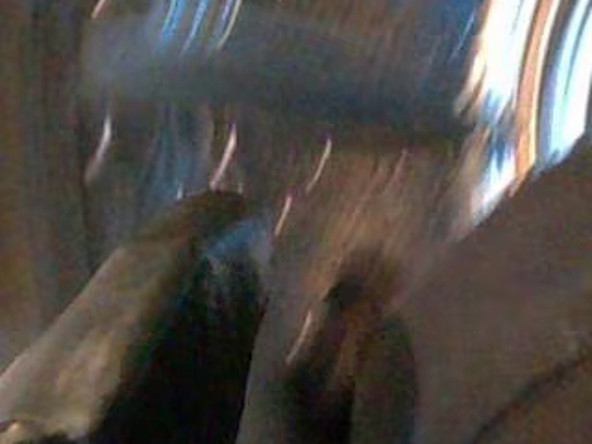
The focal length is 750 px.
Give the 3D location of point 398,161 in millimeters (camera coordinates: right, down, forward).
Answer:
(64, -37, 462)

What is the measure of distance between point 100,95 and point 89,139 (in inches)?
0.70

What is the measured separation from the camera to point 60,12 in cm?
28.0

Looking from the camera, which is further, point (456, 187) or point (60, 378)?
point (456, 187)

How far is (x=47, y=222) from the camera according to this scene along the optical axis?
0.931 ft

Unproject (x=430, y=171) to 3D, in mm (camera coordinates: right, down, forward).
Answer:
(87, -33, 476)

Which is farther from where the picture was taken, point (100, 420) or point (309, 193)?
point (309, 193)

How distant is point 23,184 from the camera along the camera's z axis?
27.0 centimetres

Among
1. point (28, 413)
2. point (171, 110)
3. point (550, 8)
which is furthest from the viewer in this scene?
point (550, 8)

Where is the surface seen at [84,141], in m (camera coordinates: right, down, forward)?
(-0.080, -0.031, 0.302)

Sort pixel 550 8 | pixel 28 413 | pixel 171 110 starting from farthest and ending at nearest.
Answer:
1. pixel 550 8
2. pixel 171 110
3. pixel 28 413

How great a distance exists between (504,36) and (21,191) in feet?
1.10

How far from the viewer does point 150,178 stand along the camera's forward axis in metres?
0.33

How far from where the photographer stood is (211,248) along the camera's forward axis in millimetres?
72

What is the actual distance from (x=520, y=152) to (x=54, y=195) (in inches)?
12.93

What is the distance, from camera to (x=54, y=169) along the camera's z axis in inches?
11.36

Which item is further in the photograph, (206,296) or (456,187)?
(456,187)

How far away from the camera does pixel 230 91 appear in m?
0.36

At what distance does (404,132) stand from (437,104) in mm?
34

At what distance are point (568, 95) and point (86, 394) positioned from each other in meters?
0.48

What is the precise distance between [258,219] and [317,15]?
35.1 cm

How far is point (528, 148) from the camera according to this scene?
505 mm

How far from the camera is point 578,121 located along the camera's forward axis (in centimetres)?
49.4
